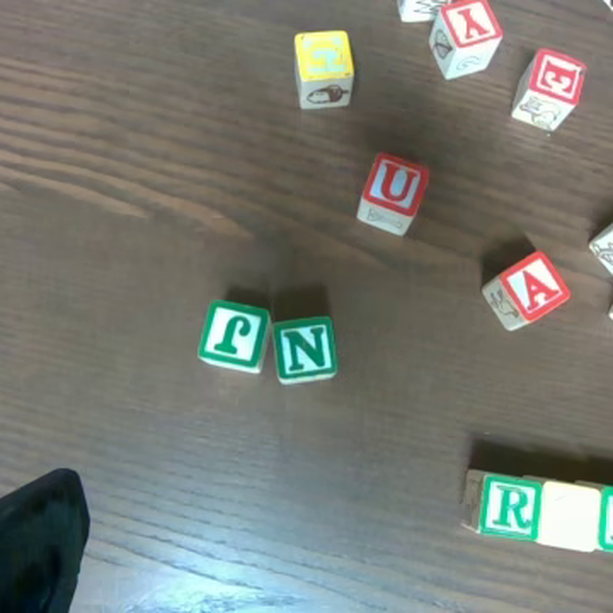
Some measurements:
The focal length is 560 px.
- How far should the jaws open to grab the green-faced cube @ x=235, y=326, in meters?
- Approx. 0.030 meters
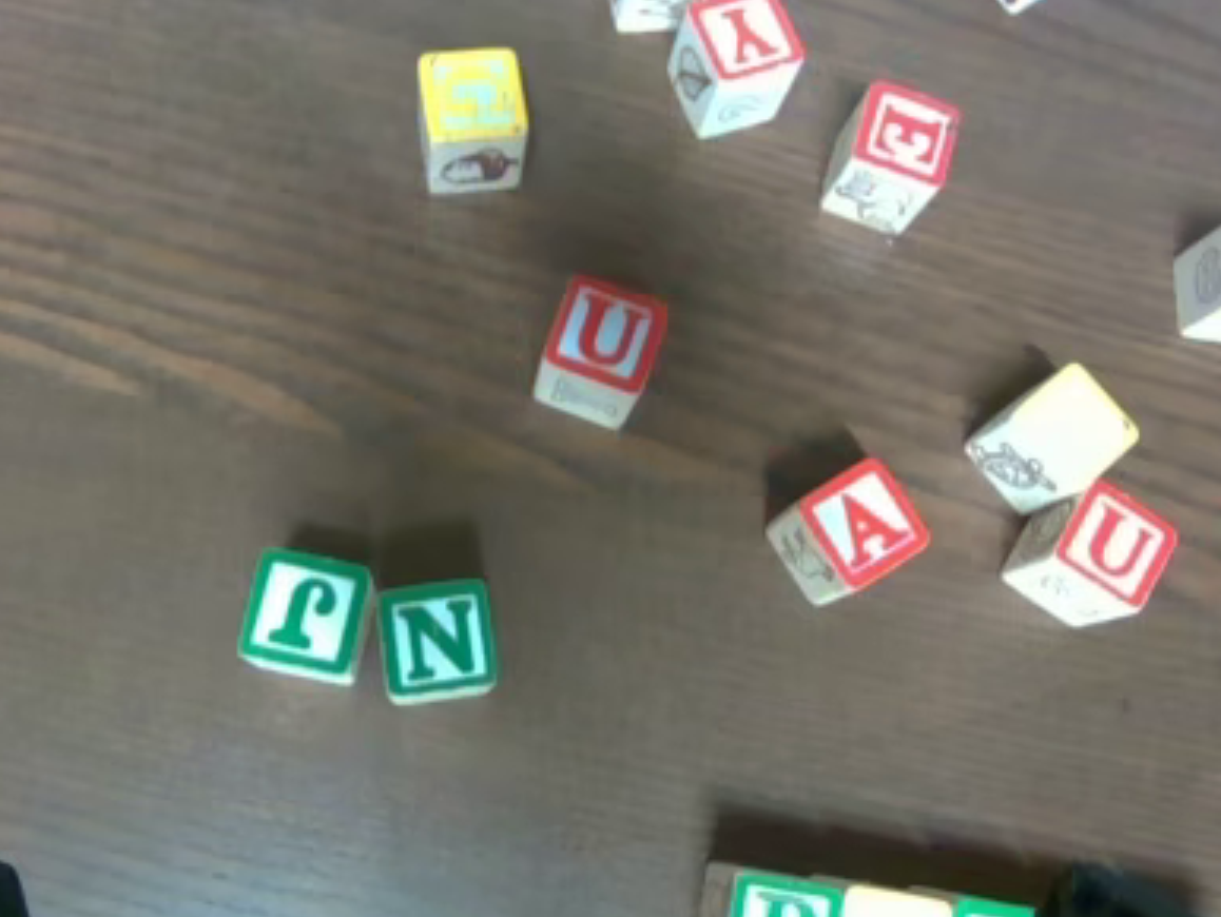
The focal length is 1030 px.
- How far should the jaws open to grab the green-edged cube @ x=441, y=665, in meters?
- Approx. 0.028 meters
